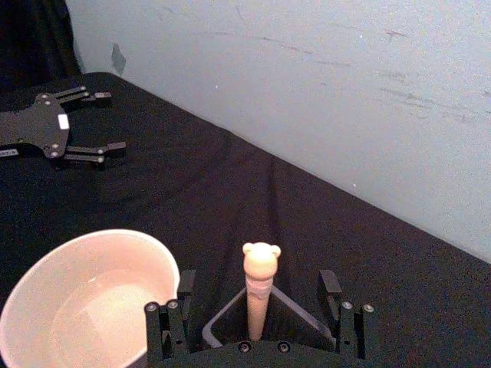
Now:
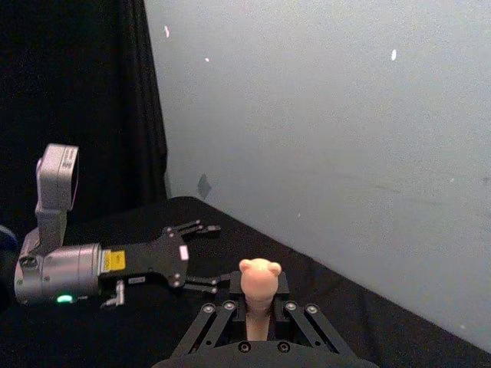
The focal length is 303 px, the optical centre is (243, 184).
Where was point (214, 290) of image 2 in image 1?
[100, 159]
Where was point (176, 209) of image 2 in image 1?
[87, 85]
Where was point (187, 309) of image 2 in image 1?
[93, 185]
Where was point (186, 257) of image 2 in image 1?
[66, 127]
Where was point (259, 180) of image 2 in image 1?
[174, 47]
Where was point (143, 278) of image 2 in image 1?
[15, 151]
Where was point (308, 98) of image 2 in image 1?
out of view
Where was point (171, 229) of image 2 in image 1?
[47, 96]
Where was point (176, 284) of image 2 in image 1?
[54, 154]
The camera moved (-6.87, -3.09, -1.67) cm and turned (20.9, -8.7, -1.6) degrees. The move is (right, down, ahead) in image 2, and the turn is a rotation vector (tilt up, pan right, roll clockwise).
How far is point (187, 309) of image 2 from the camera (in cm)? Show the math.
In image 1: (93, 185)
Lens distortion: small
Without the rotation = (93, 185) rotated by (-20.9, 8.7, 1.6) degrees = (138, 294)
Parallax in x = 138 − 187 = -49 px
Pixels from centre = 138 − 243 = -105 px
Depth = (focal length × move right − pixels from centre × move ahead) ÷ parallax = (303 × (-6.87) − (-105) × (-1.67)) ÷ (-49) = (-2081.61 − 175.35) ÷ (-49) = -2256.96 ÷ (-49) = 46.1 cm
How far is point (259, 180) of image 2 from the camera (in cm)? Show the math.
In image 1: (174, 47)
Lens distortion: small
Without the rotation = (174, 47) rotated by (-20.9, 8.7, 1.6) degrees = (227, 166)
Parallax in x = 227 − 259 = -32 px
Pixels from centre = 227 − 243 = -16 px
Depth = (focal length × move right − pixels from centre × move ahead) ÷ parallax = (303 × (-6.87) − (-16) × (-1.67)) ÷ (-32) = (-2081.61 − 26.72) ÷ (-32) = -2108.33 ÷ (-32) = 65.9 cm
